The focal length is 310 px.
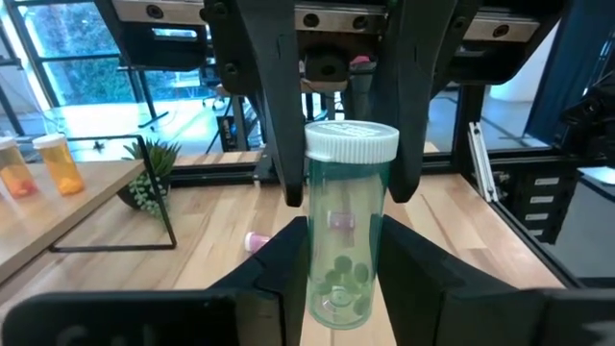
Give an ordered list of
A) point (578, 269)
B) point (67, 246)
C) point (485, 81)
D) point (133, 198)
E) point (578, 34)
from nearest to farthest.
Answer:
point (485, 81), point (67, 246), point (133, 198), point (578, 269), point (578, 34)

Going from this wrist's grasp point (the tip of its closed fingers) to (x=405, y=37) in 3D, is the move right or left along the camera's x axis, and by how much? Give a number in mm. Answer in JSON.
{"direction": "right", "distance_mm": 20}

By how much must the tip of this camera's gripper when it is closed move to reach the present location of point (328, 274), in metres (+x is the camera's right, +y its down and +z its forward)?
(-0.005, 0.010, -0.018)

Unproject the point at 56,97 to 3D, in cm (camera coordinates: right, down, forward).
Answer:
(-351.4, -108.3, 424.9)

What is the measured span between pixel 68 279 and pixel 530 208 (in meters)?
0.829

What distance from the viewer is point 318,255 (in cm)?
9.1

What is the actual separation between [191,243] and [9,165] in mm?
236

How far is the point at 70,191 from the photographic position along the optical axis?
32.9 centimetres

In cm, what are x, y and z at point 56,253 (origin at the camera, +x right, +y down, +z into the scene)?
(-39.7, 12.0, 48.0)

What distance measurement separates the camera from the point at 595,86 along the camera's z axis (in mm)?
580

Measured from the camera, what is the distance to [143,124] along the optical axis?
384.0 cm

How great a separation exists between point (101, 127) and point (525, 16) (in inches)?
179.94

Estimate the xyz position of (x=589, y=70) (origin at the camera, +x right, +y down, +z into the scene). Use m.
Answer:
(2.208, -0.835, 2.442)

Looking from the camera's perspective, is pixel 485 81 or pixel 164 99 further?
pixel 164 99

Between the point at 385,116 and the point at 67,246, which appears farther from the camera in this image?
the point at 67,246

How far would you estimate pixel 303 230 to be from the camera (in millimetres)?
92

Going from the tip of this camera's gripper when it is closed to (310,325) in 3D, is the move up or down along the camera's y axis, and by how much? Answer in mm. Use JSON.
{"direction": "down", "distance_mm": 142}

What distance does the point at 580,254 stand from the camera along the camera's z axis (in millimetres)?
1566

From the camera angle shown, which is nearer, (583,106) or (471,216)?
(471,216)

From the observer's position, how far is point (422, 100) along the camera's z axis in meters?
0.092

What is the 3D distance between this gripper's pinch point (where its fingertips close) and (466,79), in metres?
0.103

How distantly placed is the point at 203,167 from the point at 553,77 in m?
3.166

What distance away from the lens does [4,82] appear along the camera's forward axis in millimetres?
3307

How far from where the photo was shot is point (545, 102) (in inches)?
109.01

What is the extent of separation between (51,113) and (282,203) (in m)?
5.244

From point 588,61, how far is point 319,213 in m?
3.344

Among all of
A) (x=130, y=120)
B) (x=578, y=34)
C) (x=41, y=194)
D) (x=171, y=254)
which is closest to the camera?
(x=41, y=194)
